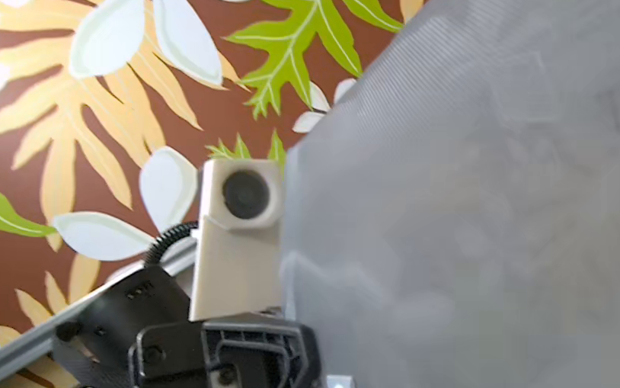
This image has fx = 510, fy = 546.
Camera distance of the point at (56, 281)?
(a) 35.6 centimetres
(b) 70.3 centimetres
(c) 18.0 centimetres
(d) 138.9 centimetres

(b) 70.3 centimetres

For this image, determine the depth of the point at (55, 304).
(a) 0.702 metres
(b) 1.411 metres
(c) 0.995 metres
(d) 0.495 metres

(a) 0.702 metres

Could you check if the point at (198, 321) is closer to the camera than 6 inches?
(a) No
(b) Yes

(a) No

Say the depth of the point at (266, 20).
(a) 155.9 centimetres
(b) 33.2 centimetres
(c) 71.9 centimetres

(c) 71.9 centimetres

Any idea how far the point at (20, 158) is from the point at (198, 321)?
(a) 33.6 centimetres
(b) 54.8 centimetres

(b) 54.8 centimetres

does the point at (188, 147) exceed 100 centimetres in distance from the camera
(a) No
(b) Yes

(a) No

